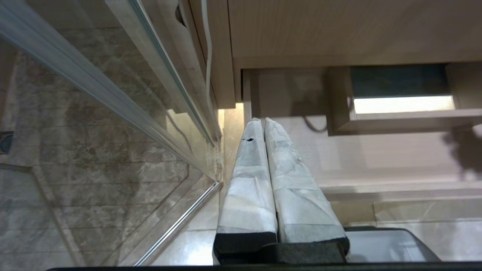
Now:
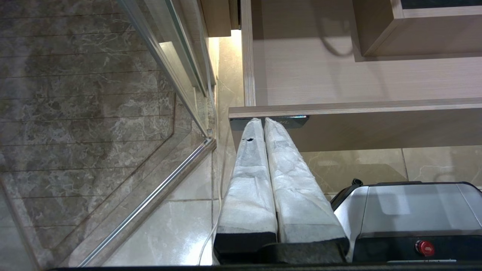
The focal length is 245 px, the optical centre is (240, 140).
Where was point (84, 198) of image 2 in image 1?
[119, 229]
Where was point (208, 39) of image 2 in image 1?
[217, 110]
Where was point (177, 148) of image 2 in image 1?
[192, 189]
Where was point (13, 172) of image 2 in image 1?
[61, 207]
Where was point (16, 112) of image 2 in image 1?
[60, 156]
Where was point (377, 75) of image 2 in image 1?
[344, 146]
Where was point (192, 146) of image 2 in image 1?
[203, 188]
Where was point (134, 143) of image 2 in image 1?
[157, 184]
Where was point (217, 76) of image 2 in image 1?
[222, 128]
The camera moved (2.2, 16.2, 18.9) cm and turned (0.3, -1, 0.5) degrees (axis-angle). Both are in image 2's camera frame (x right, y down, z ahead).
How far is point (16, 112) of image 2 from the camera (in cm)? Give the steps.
Match in image 1: (60, 156)
Lens distortion: small
Without the rotation = (60, 156) rotated by (-0.3, 1, -0.5) degrees = (67, 159)
Parallax in x = 67 − 16 = 51 px
Pixels from centre = 67 − 240 = -173 px
Depth = (focal length × move right − pixels from centre × move ahead) / parallax = (245 × 2.2 − (-173) × 18.9) / 51 = (539 − (-3269.7)) / 51 = 3808.7 / 51 = 74.7 cm
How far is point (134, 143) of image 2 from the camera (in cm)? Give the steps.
Match in image 1: (157, 184)
Lens distortion: small
Without the rotation = (157, 184) rotated by (-0.3, 1, -0.5) degrees = (162, 186)
Parallax in y = 186 − 143 = 43 px
Pixels from centre = 186 − 140 = 46 px
Depth = (focal length × move down − pixels from centre × move ahead) / parallax = (245 × 16.2 − 46 × 18.9) / 43 = (3969 − 869.4) / 43 = 3099.6 / 43 = 72.1 cm
